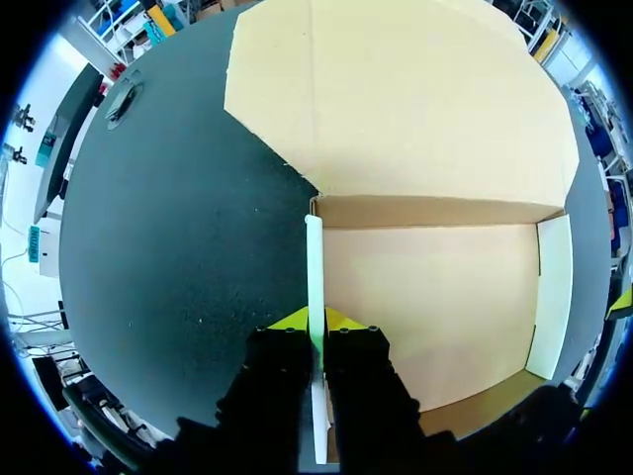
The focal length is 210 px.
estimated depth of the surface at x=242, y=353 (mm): 111
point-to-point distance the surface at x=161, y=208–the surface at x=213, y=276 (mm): 75
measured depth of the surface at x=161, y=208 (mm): 131
